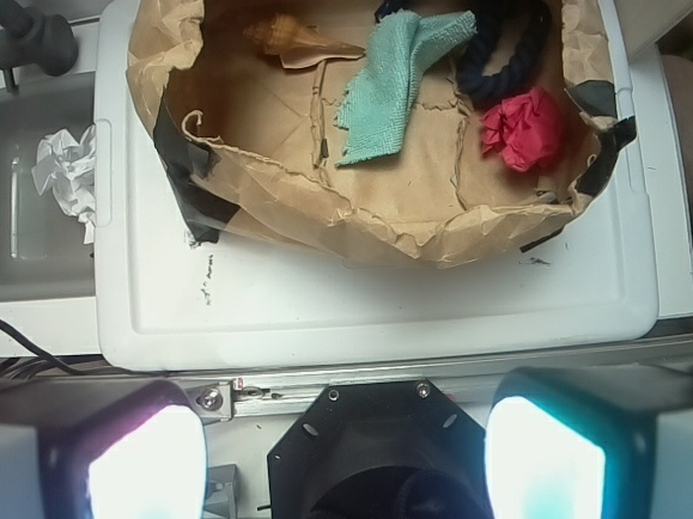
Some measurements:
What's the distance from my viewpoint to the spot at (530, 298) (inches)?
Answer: 11.2 inches.
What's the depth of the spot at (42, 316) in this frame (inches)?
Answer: 11.3 inches.
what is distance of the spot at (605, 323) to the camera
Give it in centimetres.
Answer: 28.2 centimetres.
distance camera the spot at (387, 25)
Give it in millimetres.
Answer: 266 millimetres.
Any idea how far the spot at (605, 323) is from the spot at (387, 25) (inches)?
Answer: 10.3 inches.
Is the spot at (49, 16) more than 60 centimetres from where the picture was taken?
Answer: No.
